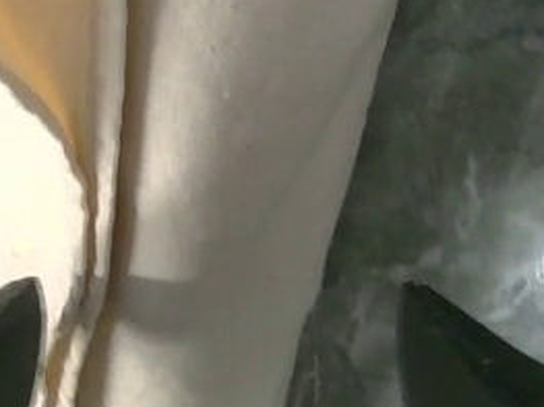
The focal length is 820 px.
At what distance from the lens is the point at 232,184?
0.453ft

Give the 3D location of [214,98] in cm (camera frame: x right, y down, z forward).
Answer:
(-0.9, -1.7, 12.8)

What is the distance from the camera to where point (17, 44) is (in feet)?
0.392

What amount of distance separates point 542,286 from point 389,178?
0.144 ft

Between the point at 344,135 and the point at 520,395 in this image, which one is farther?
the point at 344,135

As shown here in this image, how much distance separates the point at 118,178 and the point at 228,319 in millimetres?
37

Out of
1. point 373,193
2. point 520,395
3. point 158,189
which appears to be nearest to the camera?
point 520,395

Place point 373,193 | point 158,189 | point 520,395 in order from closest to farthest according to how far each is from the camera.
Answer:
1. point 520,395
2. point 158,189
3. point 373,193

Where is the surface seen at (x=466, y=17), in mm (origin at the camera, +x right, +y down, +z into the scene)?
(40, -38, 168)

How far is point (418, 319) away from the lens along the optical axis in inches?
4.97

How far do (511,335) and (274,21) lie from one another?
0.299 feet

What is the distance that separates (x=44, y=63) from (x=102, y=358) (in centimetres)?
6.3

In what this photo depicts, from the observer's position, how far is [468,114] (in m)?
0.173

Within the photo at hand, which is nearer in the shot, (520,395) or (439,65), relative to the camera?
(520,395)

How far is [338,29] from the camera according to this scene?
0.132m

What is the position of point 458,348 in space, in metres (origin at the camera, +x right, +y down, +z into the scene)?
(0.024, 0.019, 0.108)

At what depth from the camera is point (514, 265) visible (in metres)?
0.171

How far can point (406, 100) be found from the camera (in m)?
0.184

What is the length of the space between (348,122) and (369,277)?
0.196 feet

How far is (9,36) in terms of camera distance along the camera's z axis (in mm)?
118

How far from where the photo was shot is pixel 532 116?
0.530 feet
